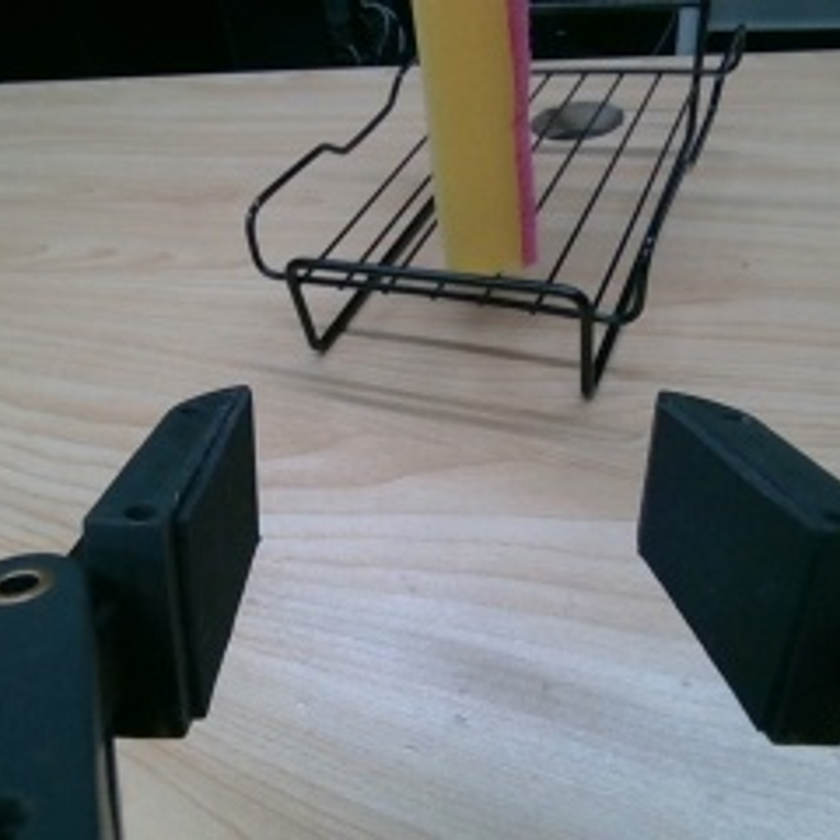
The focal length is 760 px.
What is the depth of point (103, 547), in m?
0.07
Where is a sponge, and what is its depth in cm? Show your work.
Pixel: (484, 148)
Endpoints: (433, 137), (527, 133)
Span in pixels = sqrt((527 - 433)^2 + (137 - 133)^2) = 94 px
Physical span ≈ 2.8 cm
Distance = focal length * physical span / span in pixels = 760 * 2.8 / 94 = 22.6 cm
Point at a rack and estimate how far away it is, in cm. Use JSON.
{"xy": [621, 113], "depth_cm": 40.6}
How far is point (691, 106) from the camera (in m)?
0.36
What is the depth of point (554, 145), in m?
0.40
